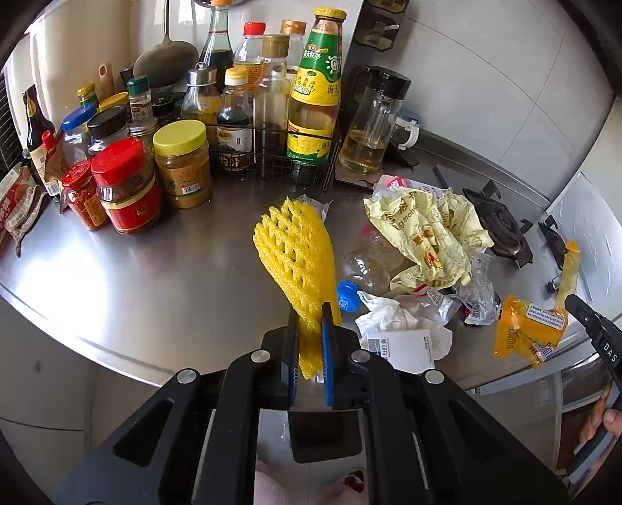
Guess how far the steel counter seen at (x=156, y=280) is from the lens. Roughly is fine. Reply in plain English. Maybe 24 cm.
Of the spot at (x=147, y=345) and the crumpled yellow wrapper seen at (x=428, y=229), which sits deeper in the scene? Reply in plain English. The crumpled yellow wrapper seen at (x=428, y=229).
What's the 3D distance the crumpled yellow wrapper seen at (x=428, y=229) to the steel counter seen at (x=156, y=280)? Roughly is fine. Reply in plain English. Just about 32 cm.
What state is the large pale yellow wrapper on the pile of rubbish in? It is crumpled up.
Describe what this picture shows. A black gripper holds a yellow, net-textured item over a shiny metal kitchen counter, with jars and bottles on the left and a pile of crumpled wrappers on the right.
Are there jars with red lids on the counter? Yes, there are.
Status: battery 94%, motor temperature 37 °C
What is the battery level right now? 94%
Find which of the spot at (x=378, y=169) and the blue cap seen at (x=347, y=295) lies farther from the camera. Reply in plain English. The spot at (x=378, y=169) is further.
